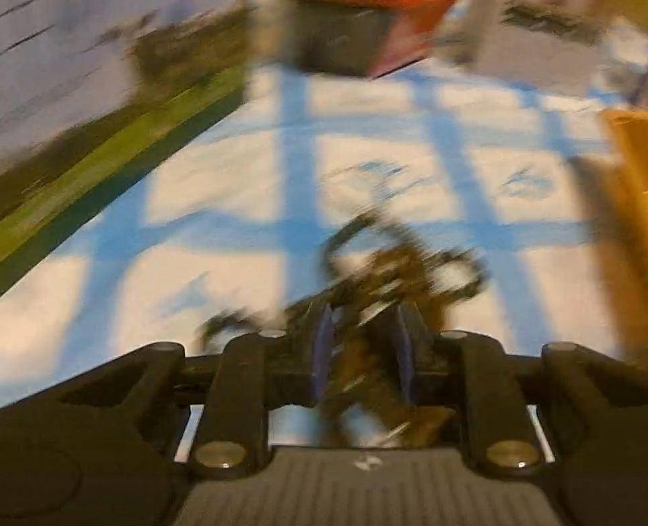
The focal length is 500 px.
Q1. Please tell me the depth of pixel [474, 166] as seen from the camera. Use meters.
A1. Around 0.356 m

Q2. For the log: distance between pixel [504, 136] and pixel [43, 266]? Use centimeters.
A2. Around 36.0 cm

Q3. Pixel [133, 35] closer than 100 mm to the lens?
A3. No

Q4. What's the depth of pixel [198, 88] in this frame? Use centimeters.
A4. Around 31.8 cm

